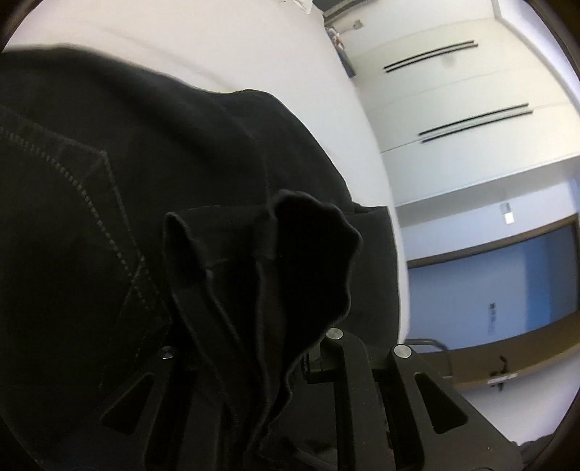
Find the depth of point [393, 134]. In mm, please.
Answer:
1674
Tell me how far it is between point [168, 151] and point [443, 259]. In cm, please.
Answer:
219.3
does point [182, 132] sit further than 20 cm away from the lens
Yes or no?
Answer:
no
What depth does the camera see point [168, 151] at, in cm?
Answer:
10.7
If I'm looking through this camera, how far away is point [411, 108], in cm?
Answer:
156.3
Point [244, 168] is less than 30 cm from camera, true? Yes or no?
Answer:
yes
